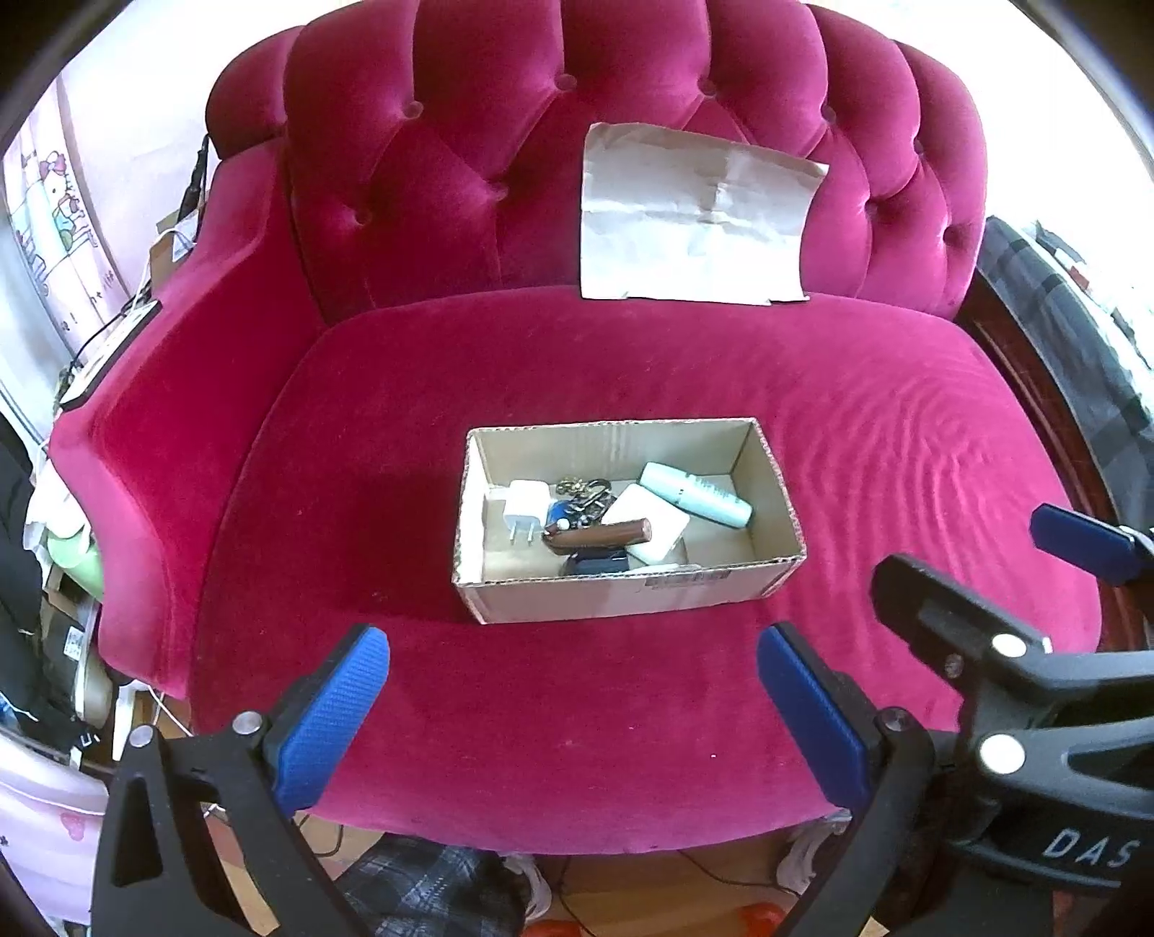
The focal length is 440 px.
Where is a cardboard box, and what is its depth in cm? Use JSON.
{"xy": [490, 593], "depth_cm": 25.8}
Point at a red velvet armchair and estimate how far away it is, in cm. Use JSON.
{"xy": [374, 294], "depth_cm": 53.4}
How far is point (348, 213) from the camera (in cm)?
43.4
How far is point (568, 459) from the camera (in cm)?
34.7
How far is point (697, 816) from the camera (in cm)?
22.1
